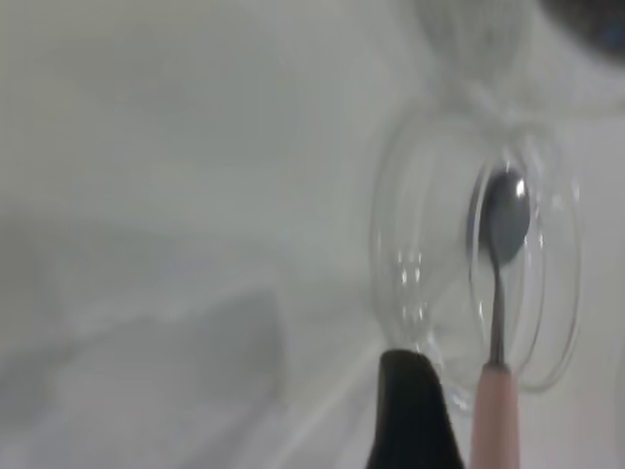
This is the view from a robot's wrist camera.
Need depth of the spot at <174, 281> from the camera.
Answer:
Looks like 156 millimetres.
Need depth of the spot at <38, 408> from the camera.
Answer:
Looks like 132 millimetres.
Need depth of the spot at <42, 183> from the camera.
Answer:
Looks like 133 millimetres.
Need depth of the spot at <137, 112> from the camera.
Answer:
Looks like 149 millimetres.
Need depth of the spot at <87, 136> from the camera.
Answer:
Looks like 140 millimetres.
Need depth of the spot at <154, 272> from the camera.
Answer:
Looks like 152 millimetres.
